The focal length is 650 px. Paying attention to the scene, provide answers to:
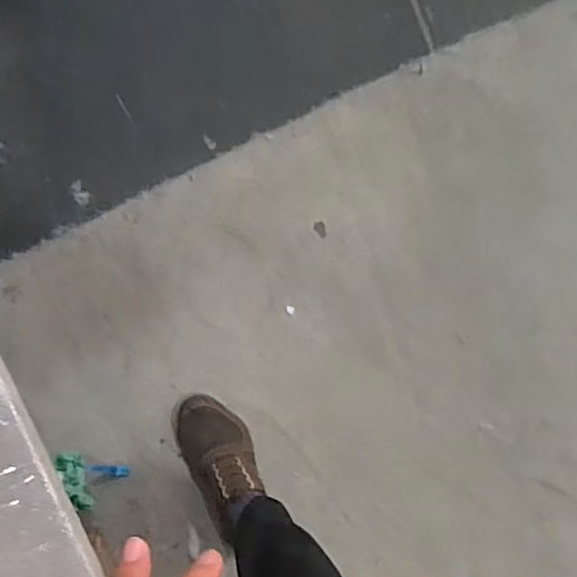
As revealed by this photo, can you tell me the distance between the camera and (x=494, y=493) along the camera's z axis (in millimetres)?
1160

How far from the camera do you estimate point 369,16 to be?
1.119 metres

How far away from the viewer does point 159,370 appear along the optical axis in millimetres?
1062

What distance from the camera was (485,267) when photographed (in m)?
1.161

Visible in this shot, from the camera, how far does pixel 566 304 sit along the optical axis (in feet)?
3.930

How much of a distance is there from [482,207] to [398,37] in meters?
0.304

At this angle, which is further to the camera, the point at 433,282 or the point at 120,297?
the point at 433,282

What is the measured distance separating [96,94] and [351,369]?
1.978ft

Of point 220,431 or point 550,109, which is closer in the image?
point 220,431

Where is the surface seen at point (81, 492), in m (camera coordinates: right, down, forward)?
(-0.293, 0.289, 0.871)

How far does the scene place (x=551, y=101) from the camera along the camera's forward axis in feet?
3.875

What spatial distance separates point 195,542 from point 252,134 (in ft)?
2.228

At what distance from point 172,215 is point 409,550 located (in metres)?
0.690

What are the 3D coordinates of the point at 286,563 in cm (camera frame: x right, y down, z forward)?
(-0.2, 36.2, 83.4)

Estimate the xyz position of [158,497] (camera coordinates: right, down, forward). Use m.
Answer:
(-0.219, 0.353, 1.051)

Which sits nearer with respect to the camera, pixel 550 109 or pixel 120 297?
pixel 120 297

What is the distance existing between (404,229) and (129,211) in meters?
0.449

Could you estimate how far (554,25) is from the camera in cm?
118.3

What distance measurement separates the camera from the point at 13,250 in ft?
3.247

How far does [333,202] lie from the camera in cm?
111.2

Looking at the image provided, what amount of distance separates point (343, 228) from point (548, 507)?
605 mm
